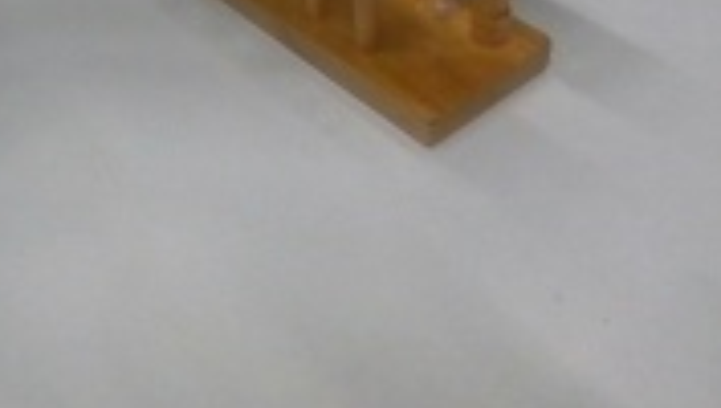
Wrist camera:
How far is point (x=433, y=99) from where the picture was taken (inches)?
12.8
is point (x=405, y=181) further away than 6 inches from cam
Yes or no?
yes
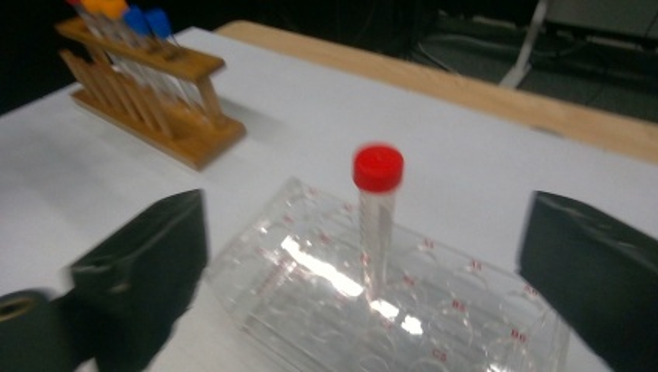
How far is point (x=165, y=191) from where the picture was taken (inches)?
12.2
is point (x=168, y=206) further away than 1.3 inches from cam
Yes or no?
yes
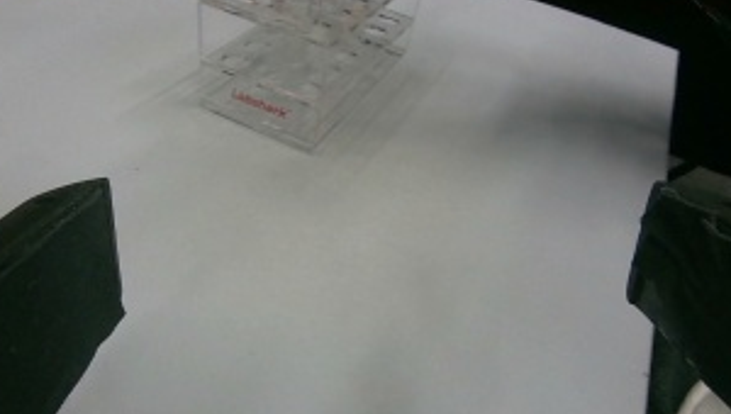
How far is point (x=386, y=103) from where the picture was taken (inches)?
14.2
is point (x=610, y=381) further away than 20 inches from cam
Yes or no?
no
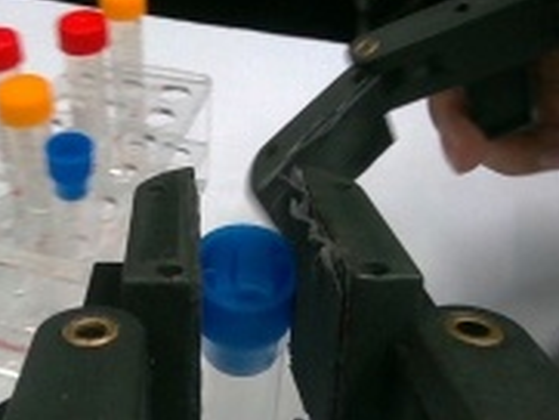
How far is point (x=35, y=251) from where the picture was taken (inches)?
9.4
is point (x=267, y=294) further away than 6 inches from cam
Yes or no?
no
